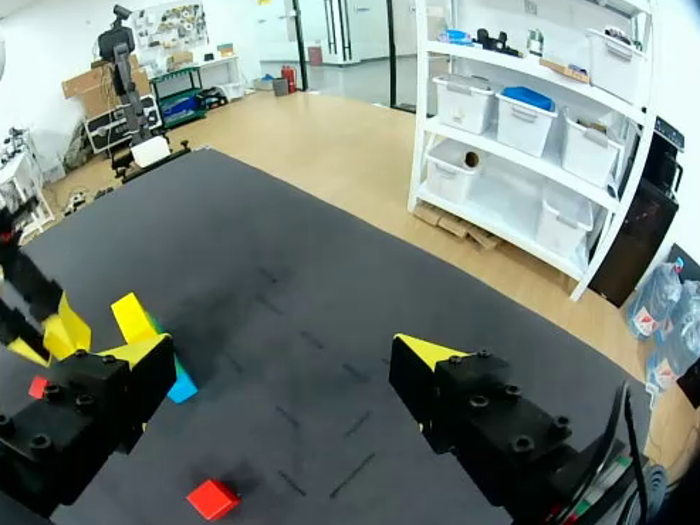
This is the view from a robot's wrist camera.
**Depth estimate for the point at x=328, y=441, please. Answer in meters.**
Roughly 0.26 m

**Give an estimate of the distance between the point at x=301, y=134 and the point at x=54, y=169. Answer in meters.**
Roughly 3.14 m

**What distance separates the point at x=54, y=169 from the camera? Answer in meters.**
Roughly 2.18 m

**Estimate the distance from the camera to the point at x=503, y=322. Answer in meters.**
Roughly 0.35 m

